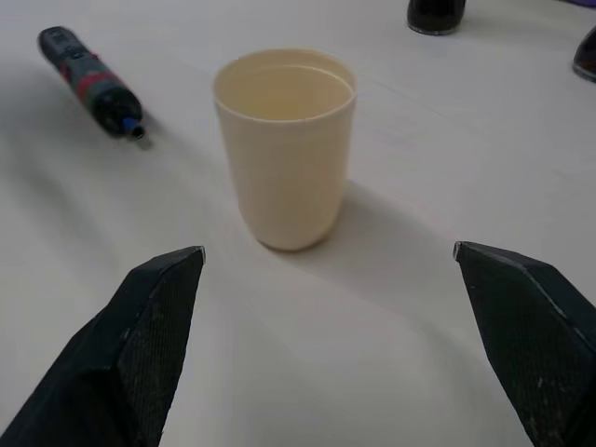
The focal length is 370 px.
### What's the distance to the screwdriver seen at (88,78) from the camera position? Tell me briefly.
Roughly 10.5 in from the viewpoint.

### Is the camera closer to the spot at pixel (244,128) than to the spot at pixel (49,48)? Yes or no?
yes

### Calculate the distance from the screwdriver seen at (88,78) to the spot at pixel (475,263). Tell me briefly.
The distance is about 11.3 in.

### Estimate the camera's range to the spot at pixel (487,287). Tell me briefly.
I'd say 3.4 in.

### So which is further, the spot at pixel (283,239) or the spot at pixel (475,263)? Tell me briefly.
The spot at pixel (283,239) lies farther out.

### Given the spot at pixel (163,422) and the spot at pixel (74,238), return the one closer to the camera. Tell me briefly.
It looks like the spot at pixel (163,422) is nearer.

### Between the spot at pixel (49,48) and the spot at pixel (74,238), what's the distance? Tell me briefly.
They're about 7.8 in apart.

